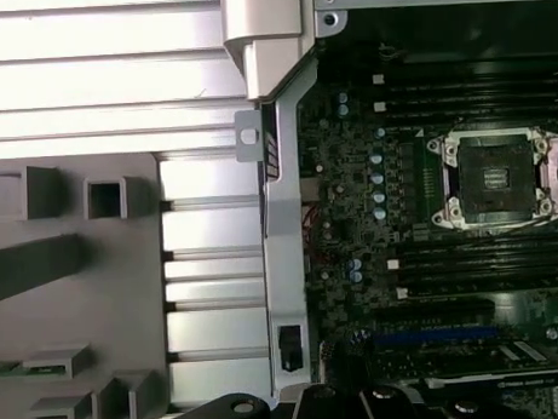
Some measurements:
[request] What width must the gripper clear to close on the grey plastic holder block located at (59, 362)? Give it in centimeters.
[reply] 2 centimeters.
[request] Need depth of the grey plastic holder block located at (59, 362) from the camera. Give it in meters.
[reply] 0.35 meters.
